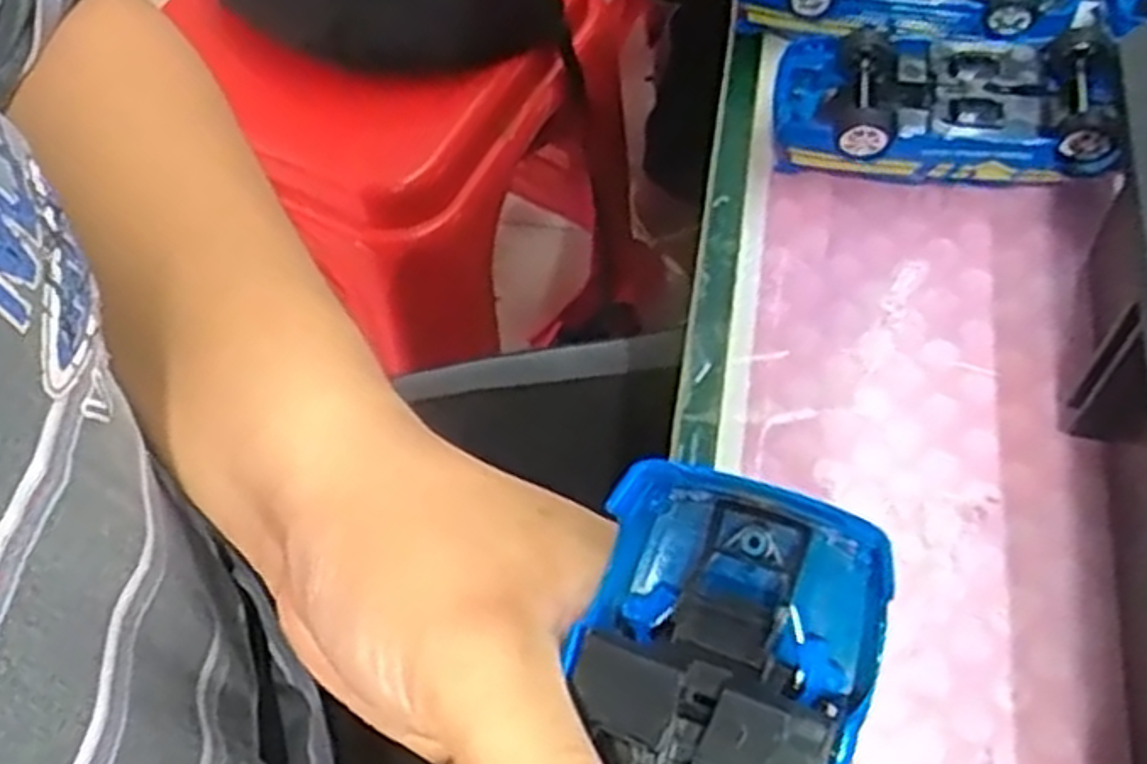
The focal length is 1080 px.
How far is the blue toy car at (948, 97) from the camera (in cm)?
42.3
